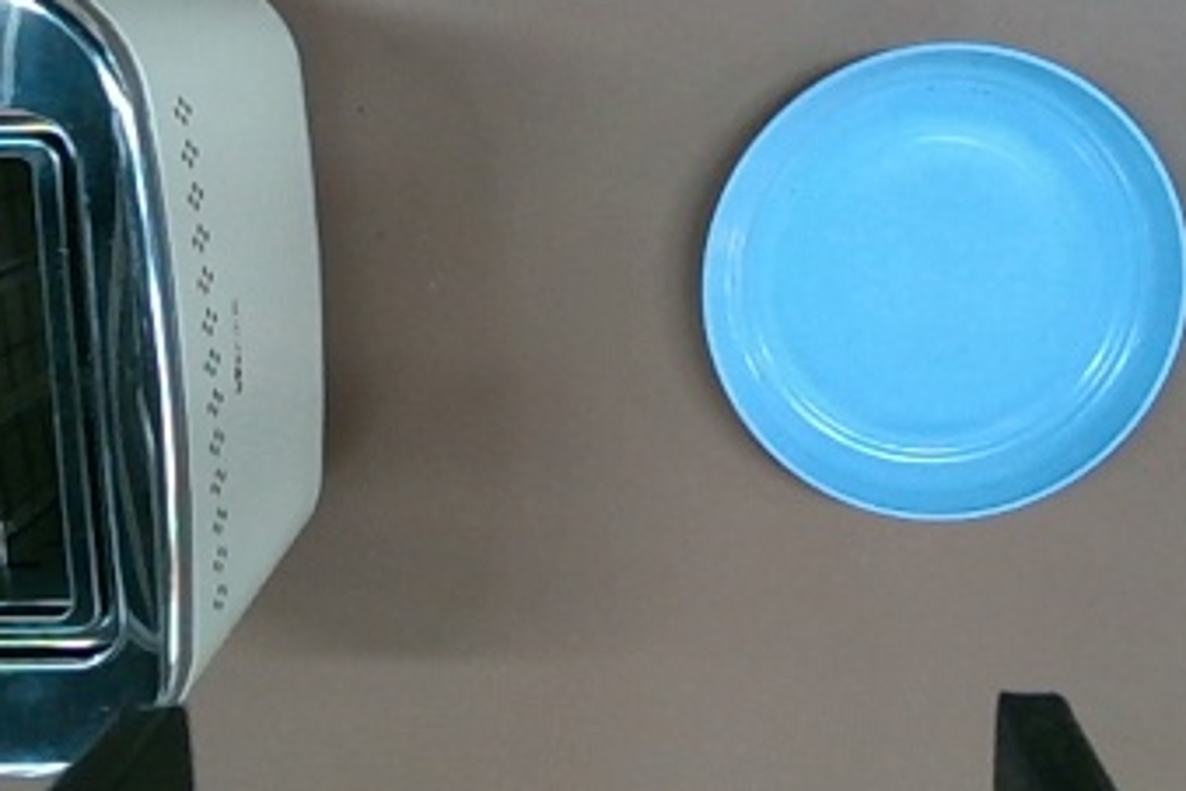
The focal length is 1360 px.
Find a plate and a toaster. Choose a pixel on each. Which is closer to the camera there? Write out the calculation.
Plate: pixel (946, 271), depth ≈ 56.5 cm
Toaster: pixel (61, 148), depth ≈ 37.6 cm
Compare the depths: 37.6 < 56.5
Answer: toaster
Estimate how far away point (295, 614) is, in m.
0.595
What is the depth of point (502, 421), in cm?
58.1
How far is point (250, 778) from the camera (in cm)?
60.9
